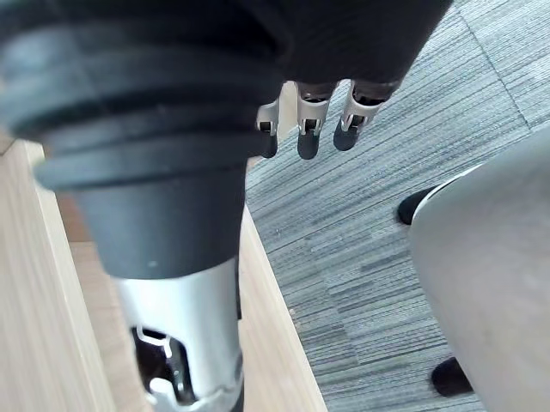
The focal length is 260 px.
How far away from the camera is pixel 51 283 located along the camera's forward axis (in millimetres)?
275

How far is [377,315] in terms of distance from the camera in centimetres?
56.2

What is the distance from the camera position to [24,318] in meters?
0.30

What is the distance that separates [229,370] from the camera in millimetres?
70

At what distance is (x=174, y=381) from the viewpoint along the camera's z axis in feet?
0.21

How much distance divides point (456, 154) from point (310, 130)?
0.48 m

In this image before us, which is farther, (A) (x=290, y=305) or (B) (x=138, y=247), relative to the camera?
(A) (x=290, y=305)

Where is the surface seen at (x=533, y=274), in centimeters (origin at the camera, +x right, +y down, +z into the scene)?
(14.3, 3.1, 13.6)

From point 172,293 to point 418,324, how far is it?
1.998 feet

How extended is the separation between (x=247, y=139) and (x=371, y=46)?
47 mm

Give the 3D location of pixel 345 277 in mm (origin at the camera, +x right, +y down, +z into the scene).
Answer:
(181, 140, 592)

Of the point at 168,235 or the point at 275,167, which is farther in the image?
the point at 275,167

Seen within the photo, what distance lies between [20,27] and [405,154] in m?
0.61

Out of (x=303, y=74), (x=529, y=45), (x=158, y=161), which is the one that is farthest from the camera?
(x=529, y=45)

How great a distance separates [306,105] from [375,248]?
1.613 ft

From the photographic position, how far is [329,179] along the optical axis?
612 mm

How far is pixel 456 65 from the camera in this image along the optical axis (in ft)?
1.67

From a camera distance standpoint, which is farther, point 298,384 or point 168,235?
point 298,384

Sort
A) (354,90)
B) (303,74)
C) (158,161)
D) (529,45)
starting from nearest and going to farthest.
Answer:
(158,161) → (303,74) → (354,90) → (529,45)

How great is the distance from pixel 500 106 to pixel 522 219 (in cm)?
49.7

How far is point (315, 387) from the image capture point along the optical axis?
60.0cm

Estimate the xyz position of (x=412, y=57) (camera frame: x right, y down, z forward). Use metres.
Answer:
(0.049, -0.053, 0.085)

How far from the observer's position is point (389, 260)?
554 millimetres
